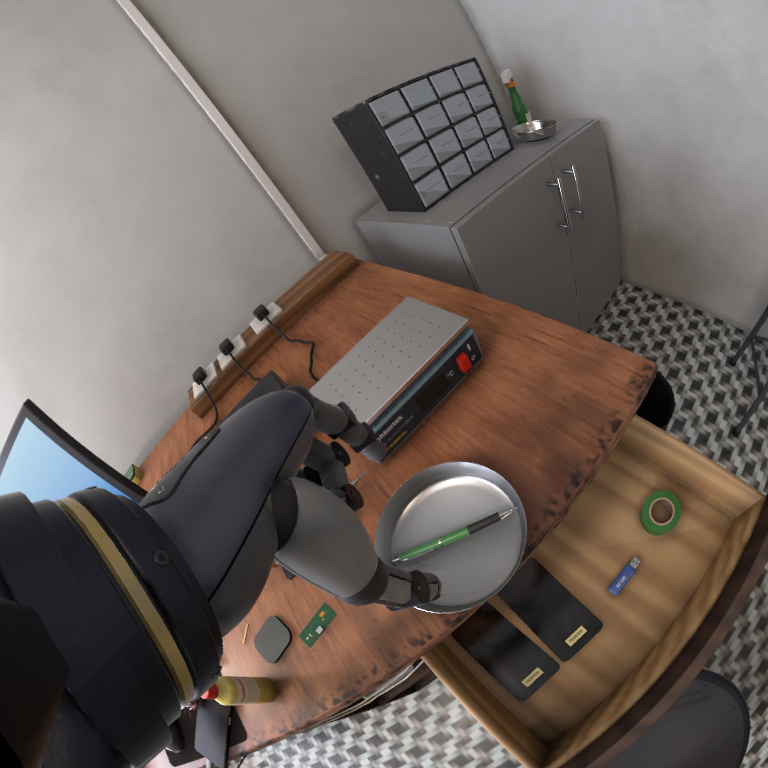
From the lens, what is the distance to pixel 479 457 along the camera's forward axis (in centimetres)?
36.8

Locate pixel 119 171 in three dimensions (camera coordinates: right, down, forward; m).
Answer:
(-0.624, -0.501, 0.514)

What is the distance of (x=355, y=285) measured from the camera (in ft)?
2.482

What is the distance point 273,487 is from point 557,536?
18.35 inches

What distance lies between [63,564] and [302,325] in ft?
2.501

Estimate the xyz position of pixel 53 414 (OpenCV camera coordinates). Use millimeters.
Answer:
(-924, 85, 625)

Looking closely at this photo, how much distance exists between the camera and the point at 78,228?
1.680 feet

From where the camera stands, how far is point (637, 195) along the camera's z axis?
0.892m

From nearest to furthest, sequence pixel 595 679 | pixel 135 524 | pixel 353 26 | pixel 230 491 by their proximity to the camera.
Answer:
pixel 135 524 → pixel 230 491 → pixel 595 679 → pixel 353 26

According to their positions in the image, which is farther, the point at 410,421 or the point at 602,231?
the point at 602,231

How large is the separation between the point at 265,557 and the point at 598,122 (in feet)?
4.312

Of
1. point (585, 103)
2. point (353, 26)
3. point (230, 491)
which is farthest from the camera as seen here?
point (585, 103)

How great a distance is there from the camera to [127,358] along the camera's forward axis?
2.357 ft

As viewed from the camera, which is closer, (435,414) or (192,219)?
(435,414)

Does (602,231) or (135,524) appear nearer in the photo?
(135,524)

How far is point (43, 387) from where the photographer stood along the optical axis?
1.920 ft

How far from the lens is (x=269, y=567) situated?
77 mm

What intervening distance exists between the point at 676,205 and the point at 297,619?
1551 mm

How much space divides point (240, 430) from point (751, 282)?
1.549 meters

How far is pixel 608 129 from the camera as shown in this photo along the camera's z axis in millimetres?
772

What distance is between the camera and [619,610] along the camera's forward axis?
0.984ft

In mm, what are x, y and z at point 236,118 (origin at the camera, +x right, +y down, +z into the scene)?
(-369, -664, 609)

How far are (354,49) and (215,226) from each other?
2.211ft
